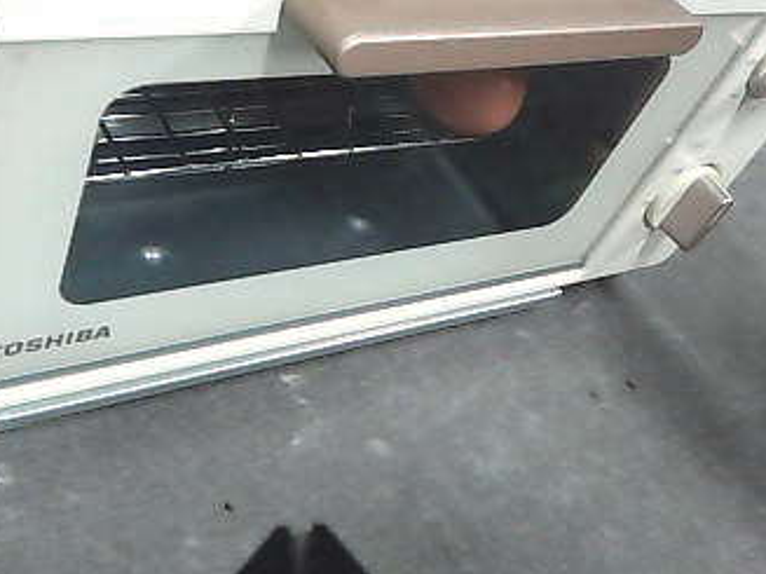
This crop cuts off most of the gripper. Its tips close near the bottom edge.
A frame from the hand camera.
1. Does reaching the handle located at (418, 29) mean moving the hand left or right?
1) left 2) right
2) right
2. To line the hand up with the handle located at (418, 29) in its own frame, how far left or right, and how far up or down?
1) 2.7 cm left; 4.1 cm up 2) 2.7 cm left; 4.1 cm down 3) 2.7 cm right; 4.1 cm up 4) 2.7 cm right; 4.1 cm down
3) 2.7 cm right; 4.1 cm up
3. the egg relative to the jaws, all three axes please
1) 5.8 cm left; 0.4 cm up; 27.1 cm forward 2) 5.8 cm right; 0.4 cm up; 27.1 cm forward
2) 5.8 cm right; 0.4 cm up; 27.1 cm forward
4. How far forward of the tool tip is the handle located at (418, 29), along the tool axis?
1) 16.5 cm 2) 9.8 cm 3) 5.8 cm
1) 16.5 cm
